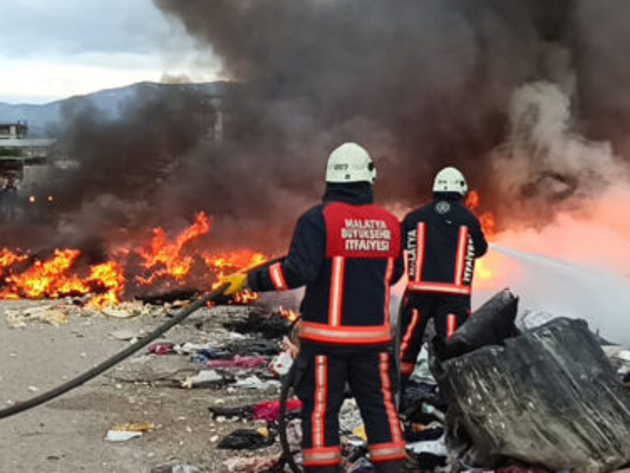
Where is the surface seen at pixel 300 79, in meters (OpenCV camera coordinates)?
(-0.22, -2.47, 13.99)

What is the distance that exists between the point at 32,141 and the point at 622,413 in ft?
51.3

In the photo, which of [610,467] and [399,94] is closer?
[610,467]

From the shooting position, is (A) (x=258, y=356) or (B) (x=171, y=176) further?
(B) (x=171, y=176)

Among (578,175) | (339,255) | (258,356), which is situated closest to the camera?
(339,255)

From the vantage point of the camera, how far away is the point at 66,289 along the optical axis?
11.8m

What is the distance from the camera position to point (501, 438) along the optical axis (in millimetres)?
4672

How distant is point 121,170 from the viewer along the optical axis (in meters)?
13.8

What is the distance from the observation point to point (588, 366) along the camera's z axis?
5056 millimetres

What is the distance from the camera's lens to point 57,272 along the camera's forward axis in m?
12.2

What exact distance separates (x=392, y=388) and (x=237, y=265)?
7.29m

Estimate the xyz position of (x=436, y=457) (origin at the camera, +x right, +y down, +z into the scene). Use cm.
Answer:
(69, 125, 508)

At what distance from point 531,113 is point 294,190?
12.7ft

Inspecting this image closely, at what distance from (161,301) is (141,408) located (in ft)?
14.7

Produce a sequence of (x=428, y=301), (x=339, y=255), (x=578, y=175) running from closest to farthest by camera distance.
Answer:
1. (x=339, y=255)
2. (x=428, y=301)
3. (x=578, y=175)

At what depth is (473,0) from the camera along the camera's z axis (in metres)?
14.3

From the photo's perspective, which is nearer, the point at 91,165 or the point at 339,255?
the point at 339,255

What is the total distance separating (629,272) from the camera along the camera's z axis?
1017 centimetres

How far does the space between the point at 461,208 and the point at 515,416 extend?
1.96 meters

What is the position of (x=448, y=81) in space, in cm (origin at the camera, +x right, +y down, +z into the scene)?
(205, -238, 1350)

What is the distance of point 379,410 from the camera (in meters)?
4.44

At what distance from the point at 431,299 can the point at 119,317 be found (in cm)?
500

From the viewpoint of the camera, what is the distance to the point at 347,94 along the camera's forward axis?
13476mm
